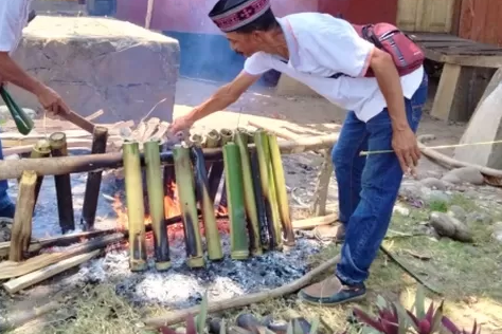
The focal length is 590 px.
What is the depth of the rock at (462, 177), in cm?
527.0
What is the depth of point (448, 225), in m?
3.967
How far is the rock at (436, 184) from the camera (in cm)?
509.8
